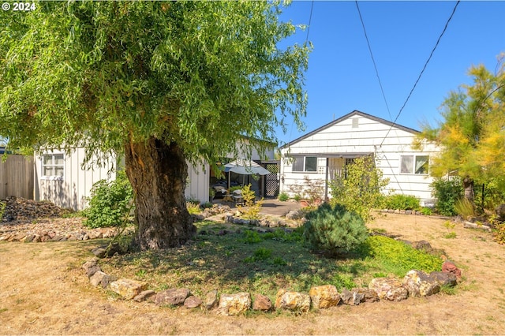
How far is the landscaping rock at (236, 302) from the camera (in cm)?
330.1
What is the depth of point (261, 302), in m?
3.34
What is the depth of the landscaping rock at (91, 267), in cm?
439.1
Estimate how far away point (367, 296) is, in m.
3.69
